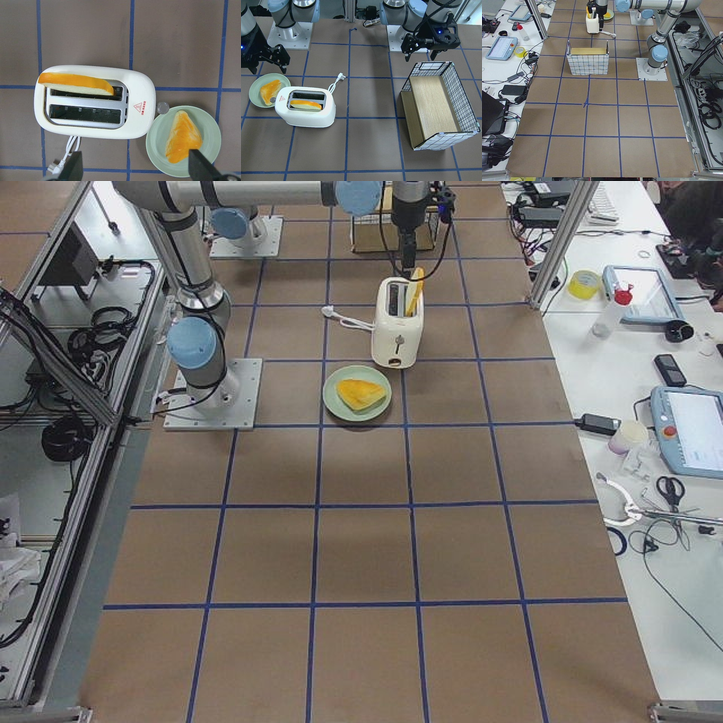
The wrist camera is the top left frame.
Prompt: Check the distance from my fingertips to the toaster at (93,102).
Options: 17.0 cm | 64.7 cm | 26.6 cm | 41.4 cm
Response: 17.0 cm

